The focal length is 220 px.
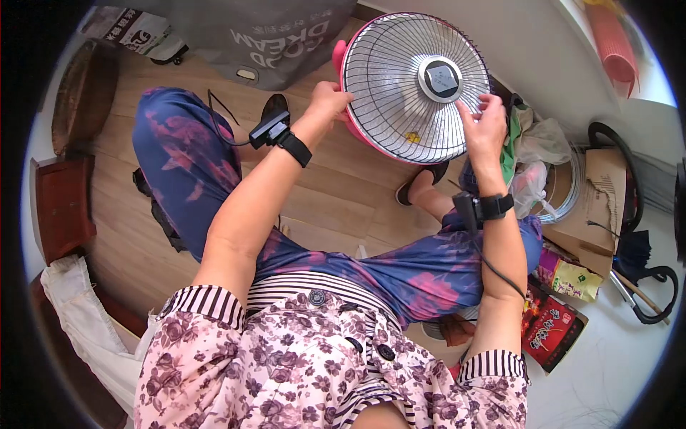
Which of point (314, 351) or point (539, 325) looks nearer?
point (314, 351)

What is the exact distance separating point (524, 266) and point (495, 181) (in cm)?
15.5

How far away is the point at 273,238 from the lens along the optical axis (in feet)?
1.225

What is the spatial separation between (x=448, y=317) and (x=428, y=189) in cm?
48.1

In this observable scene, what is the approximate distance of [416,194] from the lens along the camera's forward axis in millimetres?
653

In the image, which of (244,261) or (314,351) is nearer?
(314,351)

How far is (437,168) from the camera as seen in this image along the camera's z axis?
692 mm

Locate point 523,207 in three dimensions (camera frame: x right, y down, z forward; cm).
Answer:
(54.2, -1.8, 56.7)

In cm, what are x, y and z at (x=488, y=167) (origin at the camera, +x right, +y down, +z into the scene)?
(19.2, -6.7, 27.7)

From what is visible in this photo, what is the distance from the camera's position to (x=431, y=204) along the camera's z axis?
23.69 inches

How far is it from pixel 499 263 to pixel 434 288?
0.456 feet

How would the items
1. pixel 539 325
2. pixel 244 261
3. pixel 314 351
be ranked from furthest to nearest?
1. pixel 539 325
2. pixel 244 261
3. pixel 314 351

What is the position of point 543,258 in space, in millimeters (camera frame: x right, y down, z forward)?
(955, 232, 806)

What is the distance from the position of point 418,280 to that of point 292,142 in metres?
0.331

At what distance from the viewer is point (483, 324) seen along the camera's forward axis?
0.260 m

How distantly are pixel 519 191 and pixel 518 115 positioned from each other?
0.838 feet

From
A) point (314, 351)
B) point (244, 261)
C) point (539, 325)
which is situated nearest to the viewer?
point (314, 351)

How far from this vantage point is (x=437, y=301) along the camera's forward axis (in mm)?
382

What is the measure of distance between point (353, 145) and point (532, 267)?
632mm

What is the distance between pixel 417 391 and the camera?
0.539 ft

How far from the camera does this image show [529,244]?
1.050ft

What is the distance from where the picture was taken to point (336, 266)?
384 mm

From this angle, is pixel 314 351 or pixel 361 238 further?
pixel 361 238
